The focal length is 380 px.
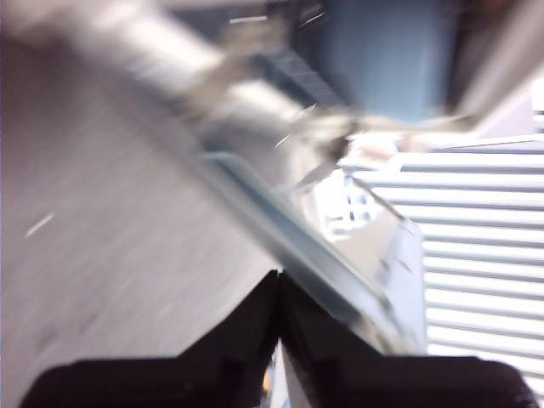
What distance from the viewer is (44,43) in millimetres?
168

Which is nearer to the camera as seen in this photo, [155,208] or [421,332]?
[421,332]

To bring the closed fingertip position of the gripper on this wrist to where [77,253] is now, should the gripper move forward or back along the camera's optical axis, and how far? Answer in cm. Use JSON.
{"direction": "forward", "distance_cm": 7.3}

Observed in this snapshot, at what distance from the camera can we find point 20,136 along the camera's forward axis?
162 millimetres

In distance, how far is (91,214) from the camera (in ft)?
0.66

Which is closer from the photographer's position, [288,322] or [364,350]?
[364,350]

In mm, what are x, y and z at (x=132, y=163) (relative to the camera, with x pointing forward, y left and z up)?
(226, 85, 24)

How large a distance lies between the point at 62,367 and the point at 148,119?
0.20 metres

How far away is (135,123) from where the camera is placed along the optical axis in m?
0.23

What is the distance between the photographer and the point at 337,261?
140mm

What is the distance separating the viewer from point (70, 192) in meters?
0.19

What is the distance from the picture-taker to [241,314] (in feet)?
0.32

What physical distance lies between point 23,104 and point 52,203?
1.77 inches

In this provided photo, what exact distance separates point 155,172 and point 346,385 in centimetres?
21.8

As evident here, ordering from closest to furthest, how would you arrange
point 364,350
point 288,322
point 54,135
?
1. point 364,350
2. point 288,322
3. point 54,135

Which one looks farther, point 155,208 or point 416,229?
point 155,208

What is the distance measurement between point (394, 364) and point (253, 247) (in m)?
0.36

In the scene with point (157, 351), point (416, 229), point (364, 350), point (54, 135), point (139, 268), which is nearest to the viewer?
point (364, 350)

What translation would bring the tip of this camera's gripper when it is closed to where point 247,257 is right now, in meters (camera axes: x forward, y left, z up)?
(0.275, 0.033, -0.025)

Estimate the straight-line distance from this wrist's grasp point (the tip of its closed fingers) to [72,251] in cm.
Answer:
12.4

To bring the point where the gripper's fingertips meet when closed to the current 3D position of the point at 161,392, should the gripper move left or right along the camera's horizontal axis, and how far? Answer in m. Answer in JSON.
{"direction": "left", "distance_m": 0.017}

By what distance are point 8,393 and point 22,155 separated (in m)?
0.10

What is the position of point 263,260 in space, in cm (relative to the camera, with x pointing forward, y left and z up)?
(43.9, 1.7, -6.4)

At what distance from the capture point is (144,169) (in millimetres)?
236

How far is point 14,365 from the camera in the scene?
0.17 metres

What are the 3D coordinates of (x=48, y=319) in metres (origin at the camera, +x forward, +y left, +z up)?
(0.183, 0.109, -0.054)

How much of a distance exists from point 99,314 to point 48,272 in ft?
0.14
